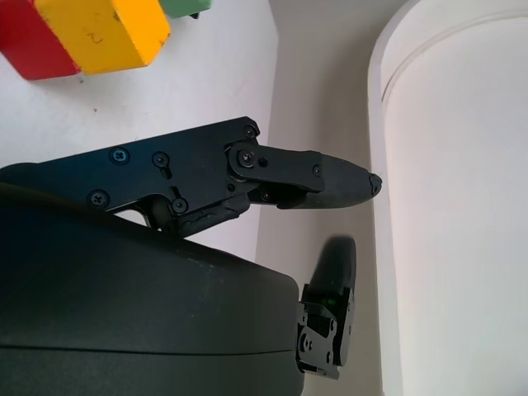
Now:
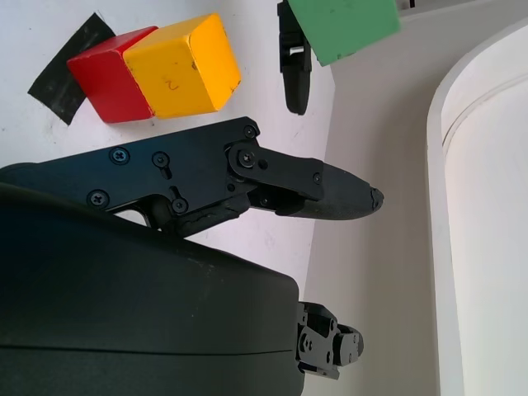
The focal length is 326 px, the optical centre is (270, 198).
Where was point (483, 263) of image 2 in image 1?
[416, 205]
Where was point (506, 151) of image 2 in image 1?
[437, 101]
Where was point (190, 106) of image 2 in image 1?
[118, 60]
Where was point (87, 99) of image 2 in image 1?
[1, 53]
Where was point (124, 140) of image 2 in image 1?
[52, 99]
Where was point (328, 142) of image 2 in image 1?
[274, 96]
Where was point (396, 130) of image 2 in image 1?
[339, 83]
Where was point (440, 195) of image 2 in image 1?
[379, 144]
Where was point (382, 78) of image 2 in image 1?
[325, 29]
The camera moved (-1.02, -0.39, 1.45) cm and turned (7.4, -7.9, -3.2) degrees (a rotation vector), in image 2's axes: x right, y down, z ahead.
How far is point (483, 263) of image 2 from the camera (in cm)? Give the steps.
Same point in image 1: (416, 205)
Lens distortion: small
With the camera's turn undone = (416, 205) rotated by (-7.4, 7.9, 3.2) degrees = (474, 260)
Disparity in x = 474 − 483 = -9 px, too small to triangulate
Depth by eye ≈ 61.5 cm
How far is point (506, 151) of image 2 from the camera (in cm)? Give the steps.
Same point in image 1: (437, 101)
Lens distortion: small
With the camera's turn undone = (437, 101) rotated by (-7.4, 7.9, 3.2) degrees = (497, 150)
Disparity in x = 497 − 506 = -9 px, too small to triangulate
Depth by eye ≈ 70.1 cm
